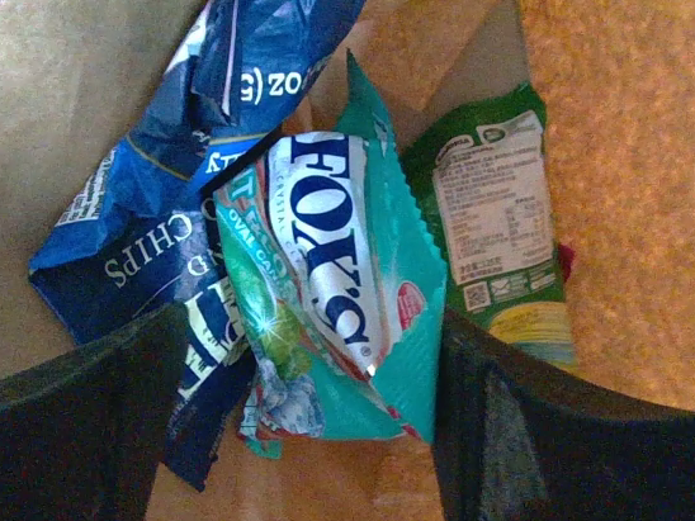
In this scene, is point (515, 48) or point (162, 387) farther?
point (515, 48)

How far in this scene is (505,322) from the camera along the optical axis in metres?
0.24

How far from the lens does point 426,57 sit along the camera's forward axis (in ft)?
0.80

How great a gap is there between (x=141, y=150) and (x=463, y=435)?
0.12m

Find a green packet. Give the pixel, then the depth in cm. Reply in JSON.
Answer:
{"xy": [499, 217], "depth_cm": 23.8}

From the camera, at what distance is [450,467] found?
115 mm

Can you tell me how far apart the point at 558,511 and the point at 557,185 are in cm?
20.0

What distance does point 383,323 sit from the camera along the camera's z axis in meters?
0.11

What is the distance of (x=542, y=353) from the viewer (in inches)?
9.96

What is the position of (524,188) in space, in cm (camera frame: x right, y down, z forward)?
(8.3, -3.4, 23.7)

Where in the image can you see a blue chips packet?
(175, 185)

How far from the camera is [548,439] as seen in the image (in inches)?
2.72

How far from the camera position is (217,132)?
143 mm

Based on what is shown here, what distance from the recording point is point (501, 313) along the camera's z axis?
244 mm

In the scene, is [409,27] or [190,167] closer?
[190,167]

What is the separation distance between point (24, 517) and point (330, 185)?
0.297ft

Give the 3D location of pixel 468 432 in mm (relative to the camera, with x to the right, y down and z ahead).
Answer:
(25, 35, 103)

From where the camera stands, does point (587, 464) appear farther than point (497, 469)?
No
